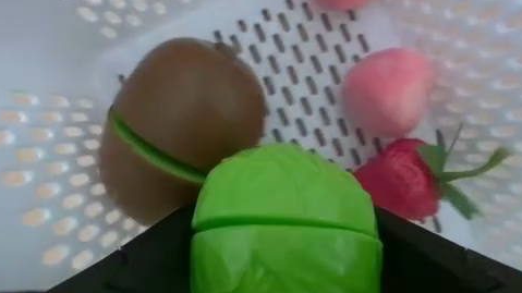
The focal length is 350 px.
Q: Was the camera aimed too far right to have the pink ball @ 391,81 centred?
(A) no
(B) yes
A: A
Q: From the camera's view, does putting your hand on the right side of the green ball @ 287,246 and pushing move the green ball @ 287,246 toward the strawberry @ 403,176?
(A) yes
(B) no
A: B
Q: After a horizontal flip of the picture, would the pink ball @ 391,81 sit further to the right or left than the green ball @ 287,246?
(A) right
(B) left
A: B
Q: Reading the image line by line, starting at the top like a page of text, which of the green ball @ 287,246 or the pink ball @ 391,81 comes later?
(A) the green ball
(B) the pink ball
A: A
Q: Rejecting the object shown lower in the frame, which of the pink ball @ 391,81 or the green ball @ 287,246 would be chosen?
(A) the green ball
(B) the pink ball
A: B
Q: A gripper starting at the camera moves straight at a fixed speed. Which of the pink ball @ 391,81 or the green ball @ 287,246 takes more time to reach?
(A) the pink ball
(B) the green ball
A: A
